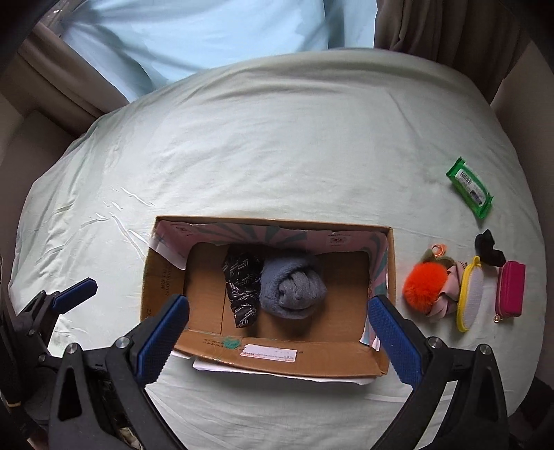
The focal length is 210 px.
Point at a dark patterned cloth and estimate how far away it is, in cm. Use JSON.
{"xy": [242, 287], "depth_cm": 28.1}
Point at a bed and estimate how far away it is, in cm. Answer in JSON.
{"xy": [277, 138], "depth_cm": 37.3}
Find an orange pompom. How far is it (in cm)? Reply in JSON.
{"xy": [427, 281], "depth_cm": 21.9}
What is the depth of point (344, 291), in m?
0.278
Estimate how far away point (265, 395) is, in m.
0.252
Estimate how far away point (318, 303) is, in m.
0.253
